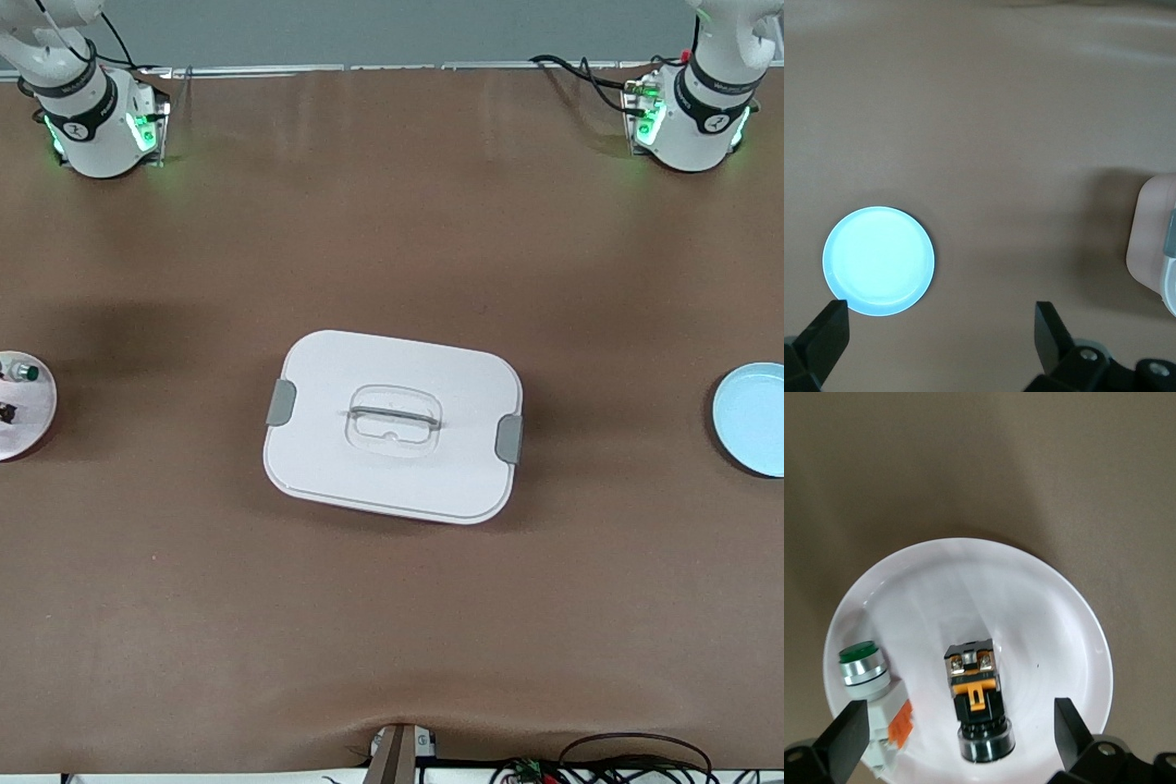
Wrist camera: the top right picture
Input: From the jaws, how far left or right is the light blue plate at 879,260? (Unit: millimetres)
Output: 132 to the left
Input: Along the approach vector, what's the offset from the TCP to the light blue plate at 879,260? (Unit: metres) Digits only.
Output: 0.373
